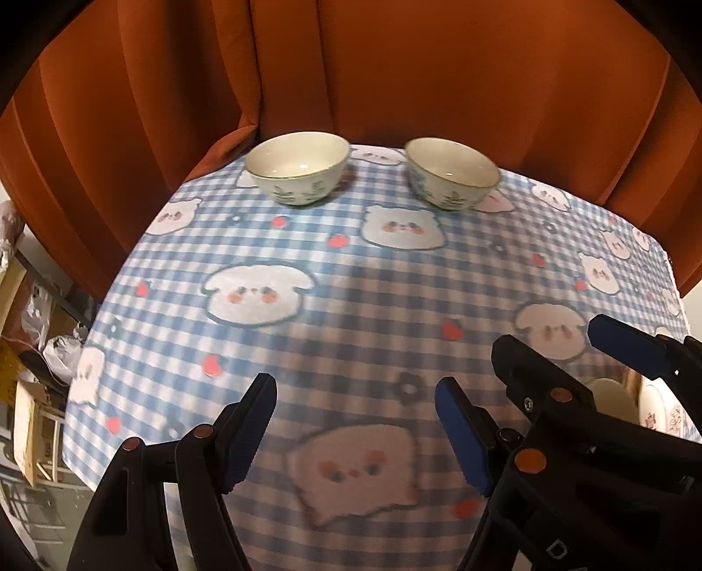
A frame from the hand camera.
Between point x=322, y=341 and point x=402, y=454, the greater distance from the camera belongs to point x=322, y=341.
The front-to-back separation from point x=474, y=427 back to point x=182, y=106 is 0.24m.
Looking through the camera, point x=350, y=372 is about 0.22m away.
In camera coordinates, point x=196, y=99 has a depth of 0.32m.
